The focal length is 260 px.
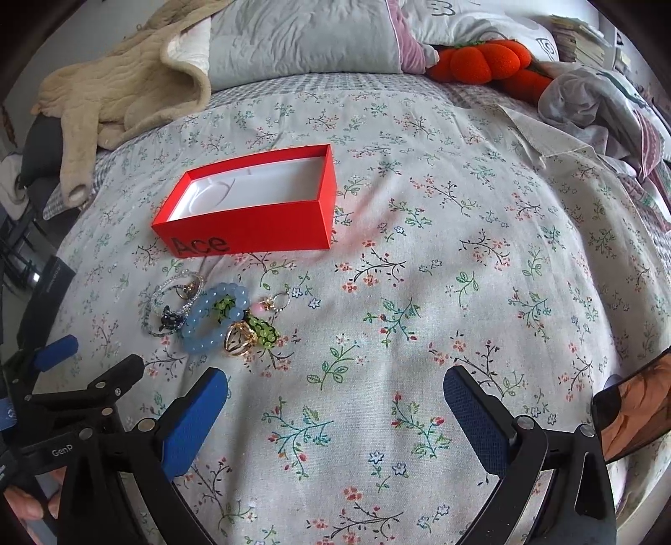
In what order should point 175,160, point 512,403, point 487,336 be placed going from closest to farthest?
1. point 512,403
2. point 487,336
3. point 175,160

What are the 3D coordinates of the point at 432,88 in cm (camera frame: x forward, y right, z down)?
(46.4, 24.1, -52.4)

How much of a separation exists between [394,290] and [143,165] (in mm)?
637

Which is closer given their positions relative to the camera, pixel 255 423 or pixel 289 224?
pixel 255 423

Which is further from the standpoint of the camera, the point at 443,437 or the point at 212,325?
the point at 212,325

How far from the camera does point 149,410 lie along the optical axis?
0.163m

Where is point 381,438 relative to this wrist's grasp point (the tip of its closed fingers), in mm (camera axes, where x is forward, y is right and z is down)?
(18, 28, 56)

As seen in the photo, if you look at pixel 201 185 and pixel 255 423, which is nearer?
pixel 255 423

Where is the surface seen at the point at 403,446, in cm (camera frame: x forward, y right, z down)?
(14.2, 4.3, 9.7)

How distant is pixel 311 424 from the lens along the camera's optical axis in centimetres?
15.2

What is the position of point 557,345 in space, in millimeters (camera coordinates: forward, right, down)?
(157, 187, 42)

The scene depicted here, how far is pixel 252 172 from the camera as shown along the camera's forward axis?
0.244 metres

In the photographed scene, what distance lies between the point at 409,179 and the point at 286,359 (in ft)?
0.779

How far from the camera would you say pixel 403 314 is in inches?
7.59

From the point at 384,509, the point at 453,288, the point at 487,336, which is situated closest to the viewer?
the point at 384,509

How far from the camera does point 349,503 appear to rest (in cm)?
12.5

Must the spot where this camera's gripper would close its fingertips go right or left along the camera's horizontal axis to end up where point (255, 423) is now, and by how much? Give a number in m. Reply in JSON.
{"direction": "left", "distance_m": 0.055}

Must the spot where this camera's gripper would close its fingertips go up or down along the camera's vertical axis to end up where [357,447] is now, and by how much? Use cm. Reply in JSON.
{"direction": "down", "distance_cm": 6.1}

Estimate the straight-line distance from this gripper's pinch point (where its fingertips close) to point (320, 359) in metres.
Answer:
0.053

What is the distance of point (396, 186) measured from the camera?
0.882 feet

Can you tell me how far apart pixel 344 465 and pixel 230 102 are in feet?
2.101

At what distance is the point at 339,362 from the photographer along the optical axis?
179mm

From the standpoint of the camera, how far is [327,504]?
125 millimetres

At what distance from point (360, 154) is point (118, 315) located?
363mm

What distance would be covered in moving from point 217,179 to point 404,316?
245mm

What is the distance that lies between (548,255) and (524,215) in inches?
2.43

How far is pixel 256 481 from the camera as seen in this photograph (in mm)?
130
